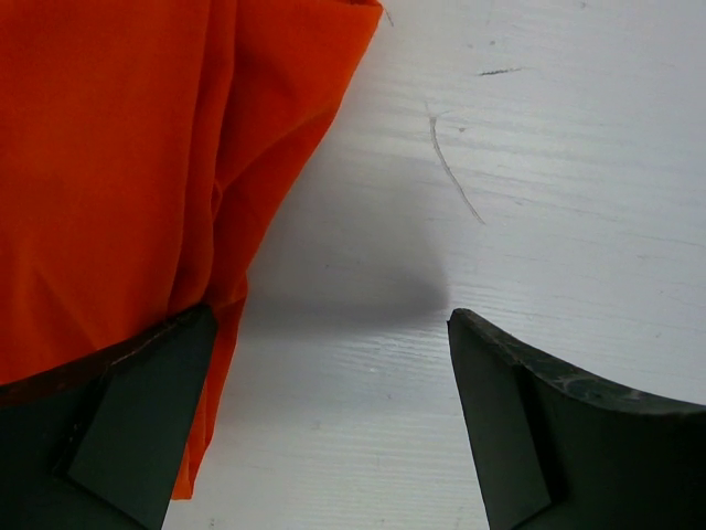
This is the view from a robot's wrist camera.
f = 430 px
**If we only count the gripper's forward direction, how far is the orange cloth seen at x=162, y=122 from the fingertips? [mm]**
25 mm.

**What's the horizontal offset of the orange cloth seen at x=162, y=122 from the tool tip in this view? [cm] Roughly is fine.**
Left 5 cm.

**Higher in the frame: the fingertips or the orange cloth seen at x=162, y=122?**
The orange cloth seen at x=162, y=122.

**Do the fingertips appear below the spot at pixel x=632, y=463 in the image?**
No.

